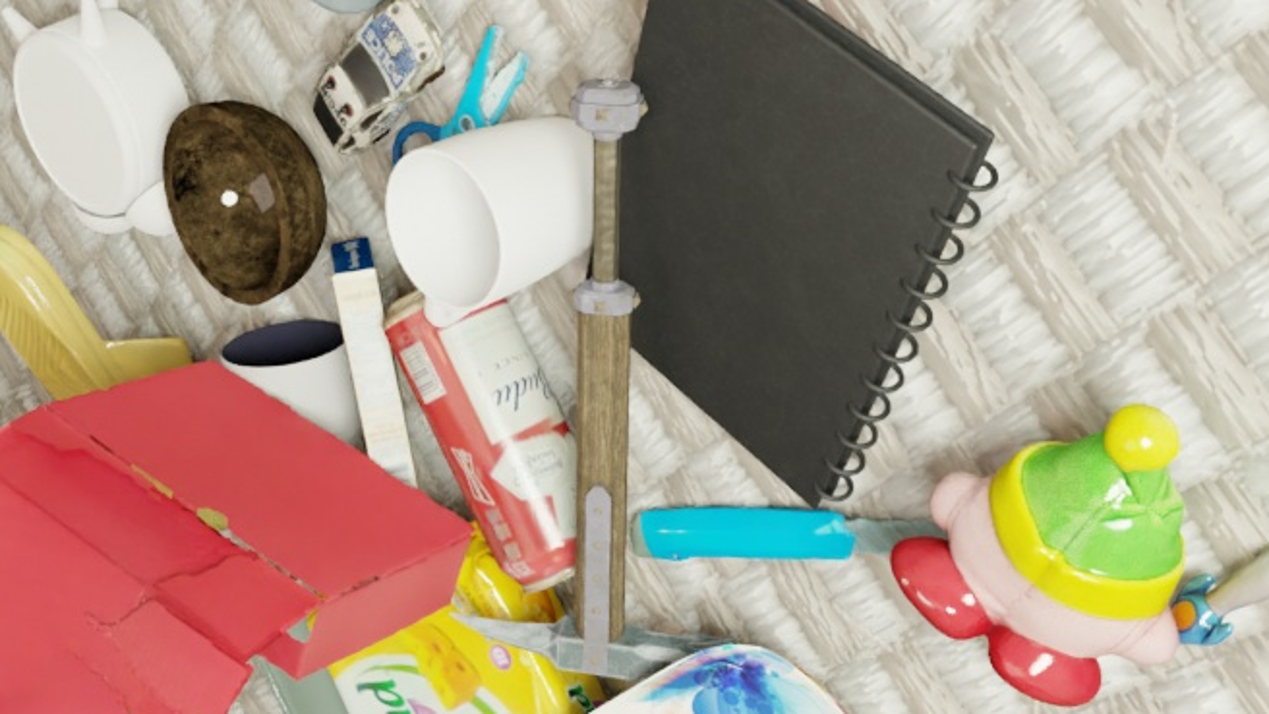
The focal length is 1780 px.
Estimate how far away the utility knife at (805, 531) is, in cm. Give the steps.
Edge pixels: (632, 533), (941, 533)
Physical size parallel to the image plane ≈ 14.9 cm
Size in pixels = 941 - 632 = 309 px
Distance = focal length * physical size / size in pixels = 1780 * 14.9 / 309 = 85.8 cm
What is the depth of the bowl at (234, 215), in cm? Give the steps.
Edge pixels: (245, 102), (245, 305)
Physical size parallel to the image plane ≈ 12.0 cm
Size in pixels = 305 - 102 = 203 px
Distance = focal length * physical size / size in pixels = 1780 * 12.0 / 203 = 105.2 cm
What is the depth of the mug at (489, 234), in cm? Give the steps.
Edge pixels: (385, 219), (593, 219)
Physical size parallel to the image plane ≈ 10.3 cm
Size in pixels = 593 - 385 = 208 px
Distance = focal length * physical size / size in pixels = 1780 * 10.3 / 208 = 88.1 cm
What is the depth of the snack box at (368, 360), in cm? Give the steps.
Edge pixels: (354, 237), (398, 479)
Physical size parallel to the image plane ≈ 14.1 cm
Size in pixels = sqrt((398 - 354)^2 + (479 - 237)^2) = 246 px
Distance = focal length * physical size / size in pixels = 1780 * 14.1 / 246 = 102.0 cm
